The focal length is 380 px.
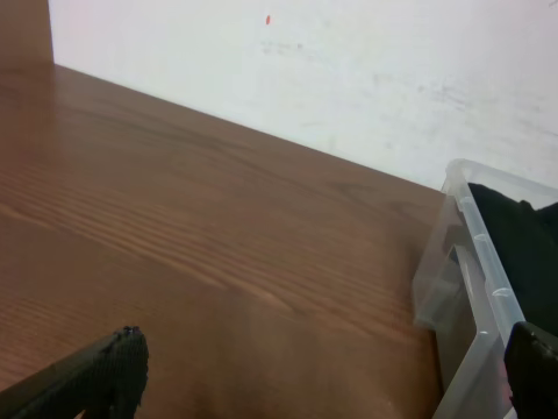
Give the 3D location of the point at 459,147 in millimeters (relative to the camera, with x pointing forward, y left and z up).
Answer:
(548, -275, 95)

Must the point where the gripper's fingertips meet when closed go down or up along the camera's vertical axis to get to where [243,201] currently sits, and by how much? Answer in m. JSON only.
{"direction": "up", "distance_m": 0.043}

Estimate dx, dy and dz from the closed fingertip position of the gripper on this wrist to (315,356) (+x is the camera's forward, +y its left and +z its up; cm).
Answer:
(19.7, -2.0, -8.0)

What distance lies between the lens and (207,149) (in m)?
0.54

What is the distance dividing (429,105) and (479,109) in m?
0.07

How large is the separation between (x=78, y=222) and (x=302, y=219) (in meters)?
0.23

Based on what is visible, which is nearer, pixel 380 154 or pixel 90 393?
pixel 90 393

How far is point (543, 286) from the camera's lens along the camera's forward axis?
8.04 inches

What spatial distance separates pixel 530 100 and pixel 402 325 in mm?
382

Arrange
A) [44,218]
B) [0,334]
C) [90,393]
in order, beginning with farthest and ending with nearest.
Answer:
[44,218], [0,334], [90,393]

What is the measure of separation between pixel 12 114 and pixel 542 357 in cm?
59.3

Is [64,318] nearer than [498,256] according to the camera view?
No

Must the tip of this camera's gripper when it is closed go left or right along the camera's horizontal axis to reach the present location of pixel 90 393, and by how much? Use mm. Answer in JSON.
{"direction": "left", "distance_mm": 48}

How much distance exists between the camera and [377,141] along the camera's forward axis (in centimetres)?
58.1

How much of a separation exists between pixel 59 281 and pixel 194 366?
0.416 ft

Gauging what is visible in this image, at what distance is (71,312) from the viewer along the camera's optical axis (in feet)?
0.94

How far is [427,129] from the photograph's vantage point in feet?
1.80

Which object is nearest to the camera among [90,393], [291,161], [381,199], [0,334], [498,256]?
[90,393]

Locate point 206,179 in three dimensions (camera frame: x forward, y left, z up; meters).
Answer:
(0.470, 0.087, 0.036)

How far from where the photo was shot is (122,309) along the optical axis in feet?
0.97

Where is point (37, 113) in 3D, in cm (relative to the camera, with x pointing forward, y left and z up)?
(51.7, 30.8, 12.4)

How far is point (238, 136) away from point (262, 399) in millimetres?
417

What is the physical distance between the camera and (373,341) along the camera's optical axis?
314mm

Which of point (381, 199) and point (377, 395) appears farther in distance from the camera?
point (381, 199)

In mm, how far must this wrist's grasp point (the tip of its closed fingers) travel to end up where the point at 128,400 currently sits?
47

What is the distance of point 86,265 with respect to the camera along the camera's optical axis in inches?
12.73

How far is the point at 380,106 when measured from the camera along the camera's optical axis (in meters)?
0.55
